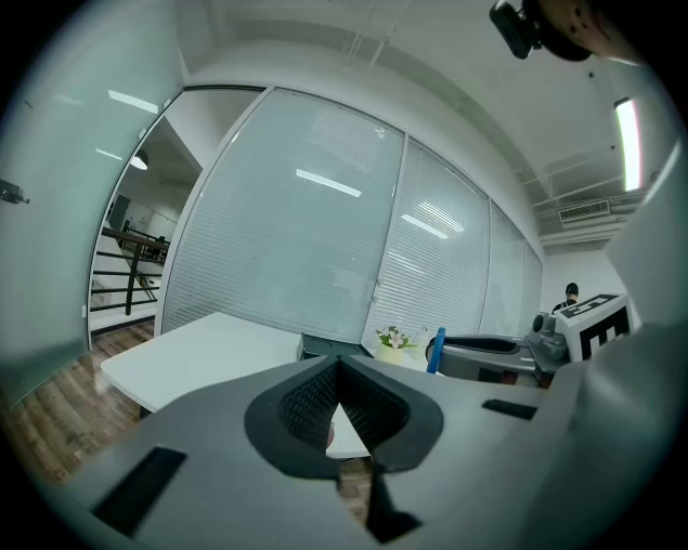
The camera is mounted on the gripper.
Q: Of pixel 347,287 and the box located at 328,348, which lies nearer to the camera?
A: the box located at 328,348
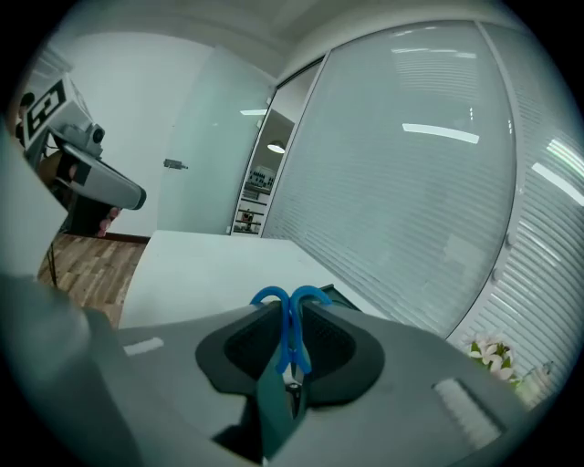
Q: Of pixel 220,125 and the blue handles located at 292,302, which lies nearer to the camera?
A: the blue handles located at 292,302
